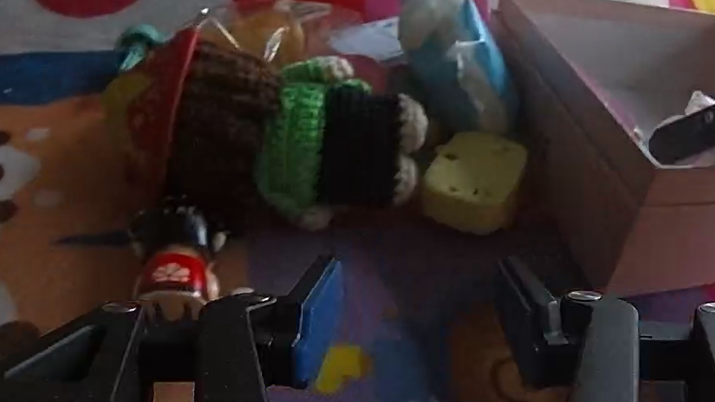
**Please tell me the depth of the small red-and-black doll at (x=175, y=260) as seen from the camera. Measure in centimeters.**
19.6 centimeters

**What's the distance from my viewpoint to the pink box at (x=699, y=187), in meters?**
0.218 meters

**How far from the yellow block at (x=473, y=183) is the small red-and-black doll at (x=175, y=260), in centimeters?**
13.0 centimeters

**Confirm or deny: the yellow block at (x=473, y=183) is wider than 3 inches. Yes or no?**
no

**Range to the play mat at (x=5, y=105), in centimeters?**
29.8 centimeters

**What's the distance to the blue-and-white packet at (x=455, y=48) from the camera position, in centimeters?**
27.3 centimeters

